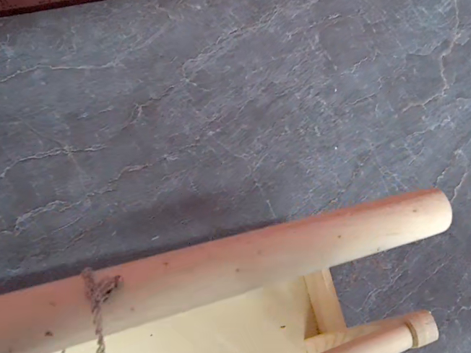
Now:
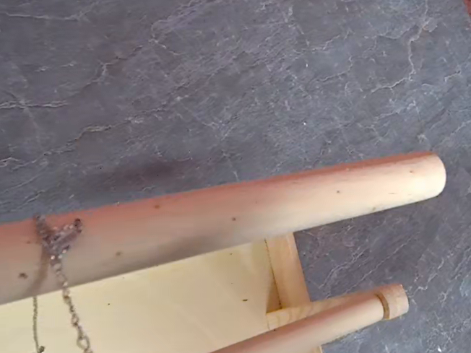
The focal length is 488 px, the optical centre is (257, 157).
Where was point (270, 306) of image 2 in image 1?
[308, 332]
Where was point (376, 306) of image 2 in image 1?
[405, 334]
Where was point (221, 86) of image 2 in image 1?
[251, 118]
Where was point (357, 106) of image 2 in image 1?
[389, 126]
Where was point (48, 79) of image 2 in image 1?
[89, 124]
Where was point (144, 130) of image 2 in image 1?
[179, 166]
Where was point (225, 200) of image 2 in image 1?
[229, 252]
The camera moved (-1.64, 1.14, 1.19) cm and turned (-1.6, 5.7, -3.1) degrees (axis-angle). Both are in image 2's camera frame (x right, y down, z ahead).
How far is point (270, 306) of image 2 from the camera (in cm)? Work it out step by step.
In image 1: (308, 332)
Lens distortion: small, but non-square pixels can throw off triangulation
Depth by eye ≈ 40.6 cm
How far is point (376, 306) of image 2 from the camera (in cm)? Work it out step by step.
In image 1: (405, 334)
Lens distortion: small, but non-square pixels can throw off triangulation
Depth by eye ≈ 27.6 cm
